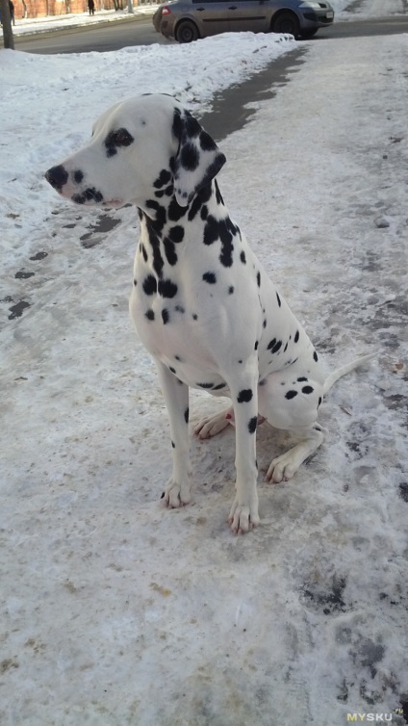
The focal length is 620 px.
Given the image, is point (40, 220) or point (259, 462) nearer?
point (259, 462)

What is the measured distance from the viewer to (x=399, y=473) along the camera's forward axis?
2.99m

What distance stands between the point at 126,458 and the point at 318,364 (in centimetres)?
112

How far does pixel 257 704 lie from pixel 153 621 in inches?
19.7

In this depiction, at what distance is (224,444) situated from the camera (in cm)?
335

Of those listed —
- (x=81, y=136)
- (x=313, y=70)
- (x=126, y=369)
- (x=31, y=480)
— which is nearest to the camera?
(x=31, y=480)

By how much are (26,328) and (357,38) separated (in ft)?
52.0

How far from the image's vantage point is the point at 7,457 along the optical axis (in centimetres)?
329

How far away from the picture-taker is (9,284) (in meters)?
5.12

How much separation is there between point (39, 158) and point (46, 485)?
18.3ft

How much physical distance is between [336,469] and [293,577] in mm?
727

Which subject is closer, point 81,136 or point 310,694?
point 310,694

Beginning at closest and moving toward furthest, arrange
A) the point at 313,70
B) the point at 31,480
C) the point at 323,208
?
the point at 31,480
the point at 323,208
the point at 313,70

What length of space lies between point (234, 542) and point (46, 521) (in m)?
0.88

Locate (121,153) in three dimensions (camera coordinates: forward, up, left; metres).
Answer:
(2.25, 0.76, 0.30)

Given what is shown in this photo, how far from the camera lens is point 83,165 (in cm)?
224

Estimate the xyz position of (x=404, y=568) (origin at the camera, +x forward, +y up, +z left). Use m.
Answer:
(2.49, -0.83, -0.81)

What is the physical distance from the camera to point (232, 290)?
96.9 inches

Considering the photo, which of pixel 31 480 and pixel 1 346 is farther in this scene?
pixel 1 346

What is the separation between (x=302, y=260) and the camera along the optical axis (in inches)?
205

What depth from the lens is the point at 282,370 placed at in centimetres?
303

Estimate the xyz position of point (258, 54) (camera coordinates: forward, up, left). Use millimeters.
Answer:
(14703, 7331, -1292)

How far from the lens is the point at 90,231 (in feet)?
20.1
